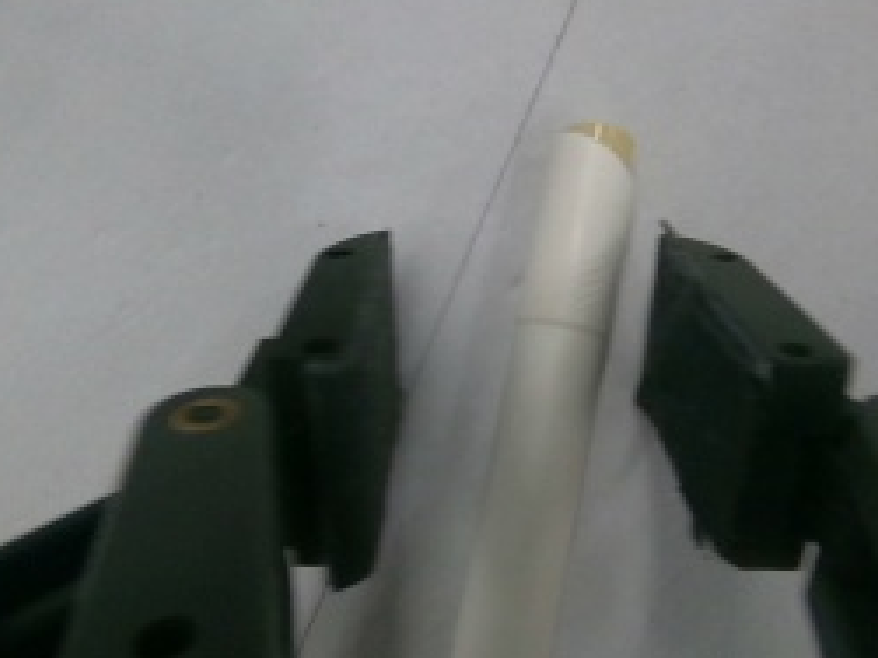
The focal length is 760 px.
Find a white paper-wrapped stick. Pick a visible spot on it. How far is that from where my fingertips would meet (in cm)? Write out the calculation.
Where the fingertips would meet: at (505, 338), depth ≈ 10.8 cm
White paper-wrapped stick: at (529, 502), depth ≈ 9.9 cm
Ahead = object depth − fingertip depth = 9.9 − 10.8 = -0.9 cm
Right of the fingertips ≈ 0.3 cm
Down from the fingertips ≈ 2.2 cm
Distance = √(ahead² + right² + down²) = √((-0.9)² + 0.3² + 2.2²) = 2.4 cm
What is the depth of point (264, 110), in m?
0.112
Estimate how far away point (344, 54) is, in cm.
11.3
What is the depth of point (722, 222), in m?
0.111
